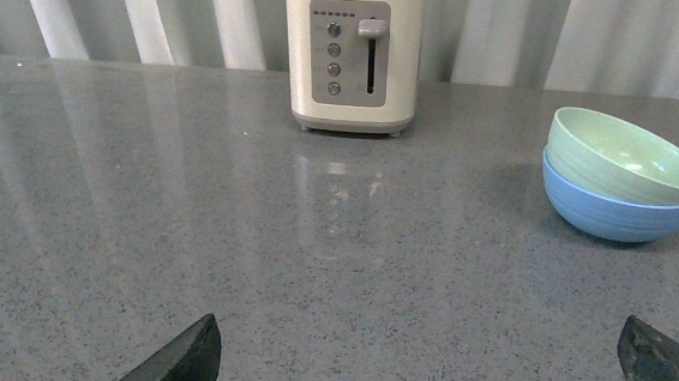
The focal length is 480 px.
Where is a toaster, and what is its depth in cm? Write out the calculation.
Location: (355, 6)
Opposite edges: (288, 38), (419, 47)
Apparent size = √((419 − 288)² + (47 − 38)²) = 131 px
Real size ≈ 14.1 cm
Depth = focal length × real size ÷ apparent size = 480 × 14.1 ÷ 131 = 51.7 cm
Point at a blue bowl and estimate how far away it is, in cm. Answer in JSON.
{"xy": [614, 219], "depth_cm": 36.6}
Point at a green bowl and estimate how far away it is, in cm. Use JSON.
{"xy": [614, 174], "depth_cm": 34.9}
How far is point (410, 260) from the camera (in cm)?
36.9
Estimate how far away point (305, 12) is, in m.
0.491
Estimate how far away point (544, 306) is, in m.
0.329
